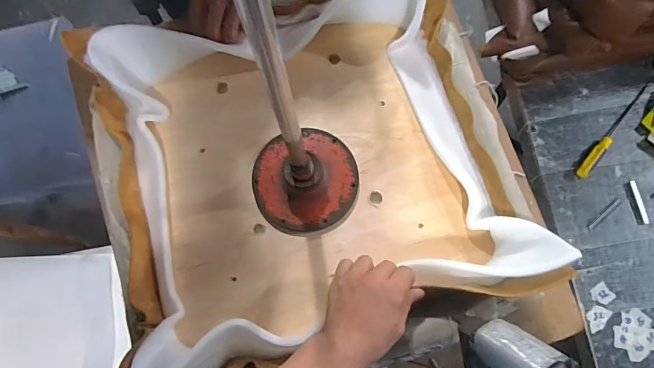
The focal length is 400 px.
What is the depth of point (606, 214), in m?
0.92
